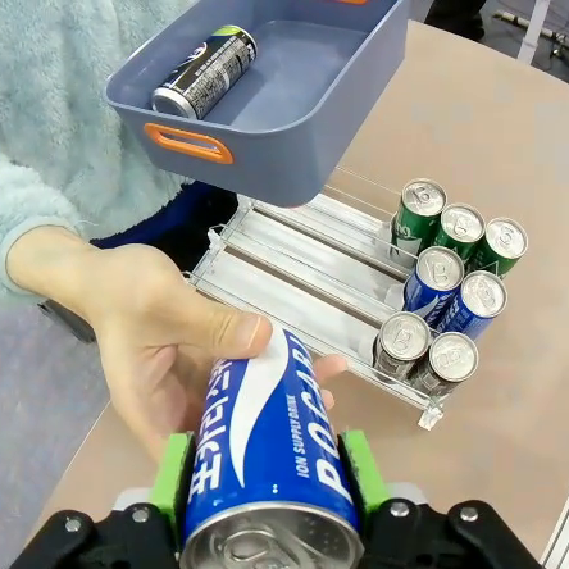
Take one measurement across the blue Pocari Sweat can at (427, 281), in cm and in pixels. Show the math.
Actual span ~ 4.6 cm
Opposite edges: (413, 274), (452, 294)
Span in the image = sqrt((452 - 413)**2 + (294 - 274)**2) = 44 px
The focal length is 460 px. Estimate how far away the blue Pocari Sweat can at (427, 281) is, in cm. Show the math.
Depth = focal length * actual span / span in the image = 460 * 4.6 / 44 = 48.1 cm
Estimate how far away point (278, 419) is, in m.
0.134
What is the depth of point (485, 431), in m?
0.523
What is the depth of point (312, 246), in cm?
63.4
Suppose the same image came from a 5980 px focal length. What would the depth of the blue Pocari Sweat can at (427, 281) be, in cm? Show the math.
Depth = focal length * actual span / span in the image = 5980 * 4.6 / 44 = 625.2 cm
